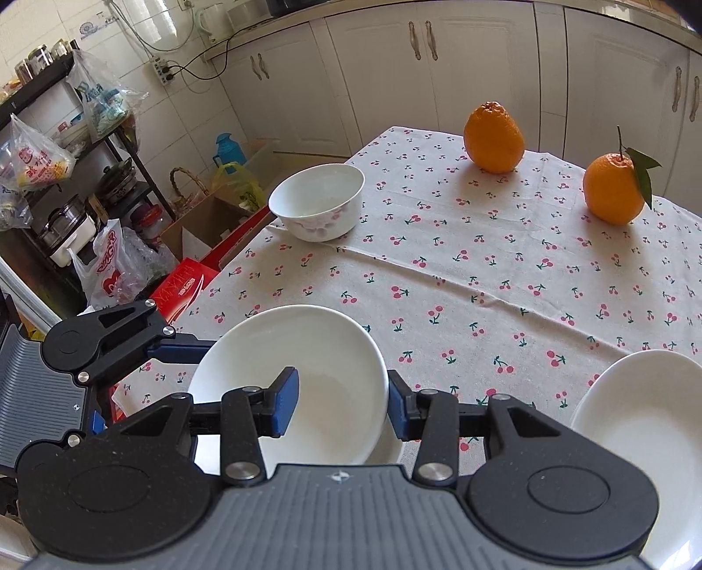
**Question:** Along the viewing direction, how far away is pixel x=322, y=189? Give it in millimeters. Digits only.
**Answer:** 382

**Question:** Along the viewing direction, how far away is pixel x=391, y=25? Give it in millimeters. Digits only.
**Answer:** 779

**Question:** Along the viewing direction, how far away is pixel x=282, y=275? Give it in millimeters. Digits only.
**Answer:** 349

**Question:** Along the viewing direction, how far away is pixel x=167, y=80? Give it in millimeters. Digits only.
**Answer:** 1194

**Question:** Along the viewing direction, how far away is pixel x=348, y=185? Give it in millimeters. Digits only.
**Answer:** 363

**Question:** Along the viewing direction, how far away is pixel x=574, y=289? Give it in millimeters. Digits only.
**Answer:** 243

